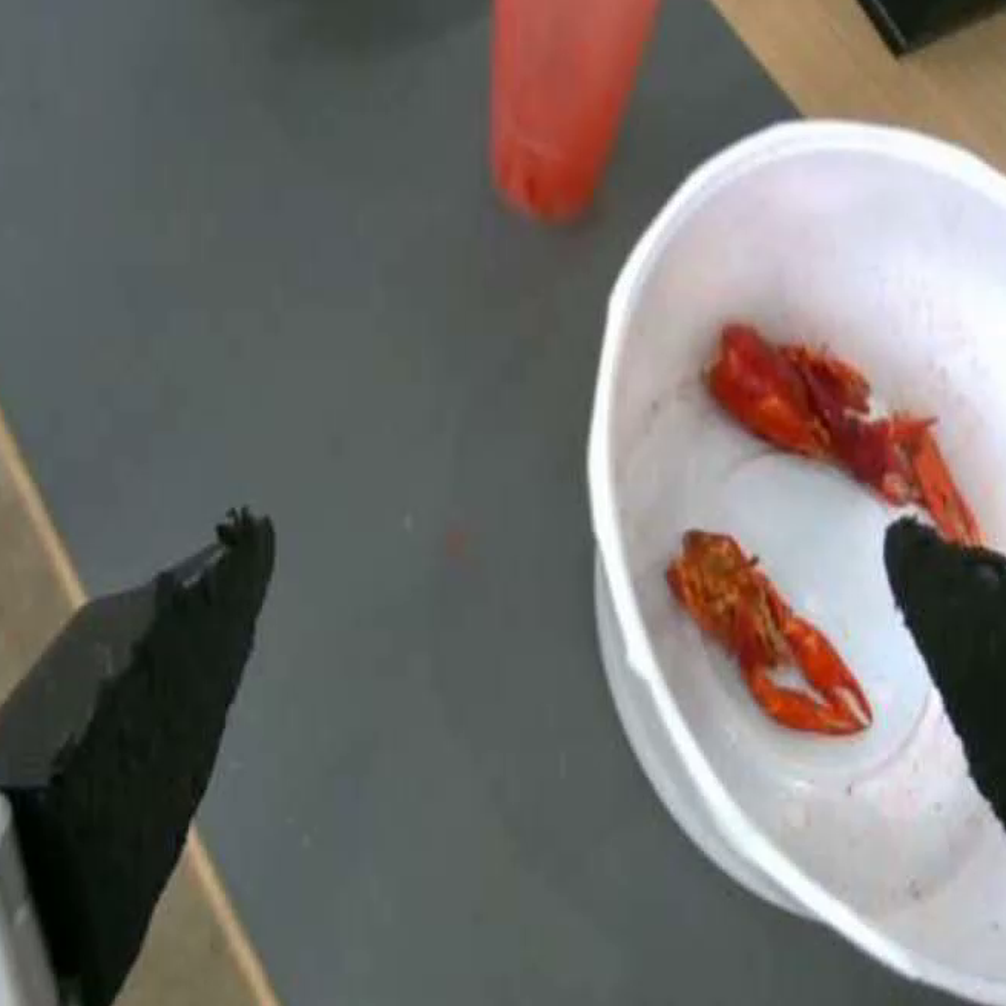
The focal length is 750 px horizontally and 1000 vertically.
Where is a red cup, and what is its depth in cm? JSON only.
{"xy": [566, 85], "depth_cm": 30.4}
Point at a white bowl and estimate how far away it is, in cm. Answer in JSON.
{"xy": [951, 269], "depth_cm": 31.0}
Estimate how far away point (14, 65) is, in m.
0.340
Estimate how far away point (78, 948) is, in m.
0.074
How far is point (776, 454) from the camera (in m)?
0.341
